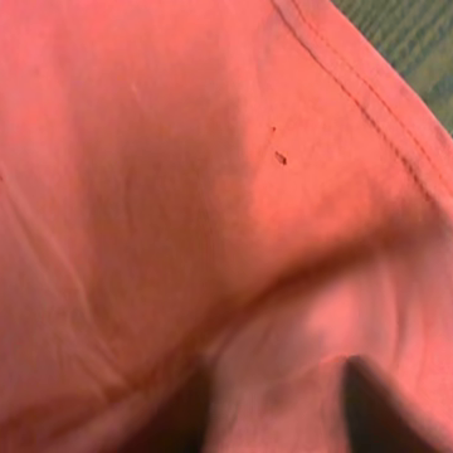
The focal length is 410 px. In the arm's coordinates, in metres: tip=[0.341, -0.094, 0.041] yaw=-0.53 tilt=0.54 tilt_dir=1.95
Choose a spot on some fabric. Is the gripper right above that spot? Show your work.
Fabric: at (181, 194)
Going straight down, the gripper lands at: (335, 315)
Gap right in the picture ≈ -0.064 m
Gap up in the picture ≈ 0.039 m
Picture right, in the arm's axes = (cos(yaw), sin(yaw)) = (cos(-0.53), sin(-0.53)) = (0.863, -0.506)
Picture up, in the arm's axes = (-sin(yaw), cos(yaw)) = (0.506, 0.863)
Move = gap right × picture right + gap up × picture up = -0.064 × (0.863, -0.506) + 0.039 × (0.506, 0.863) = (-0.035, 0.066) m
New position = tip + move = (0.341, -0.094) + (-0.035, 0.066) = (0.306, -0.028) m
Length of the move = √((-0.035)² + 0.066²) = 0.075 m
Lined up (within 0.02 m)? 0.075 ≥ 0.02, so no
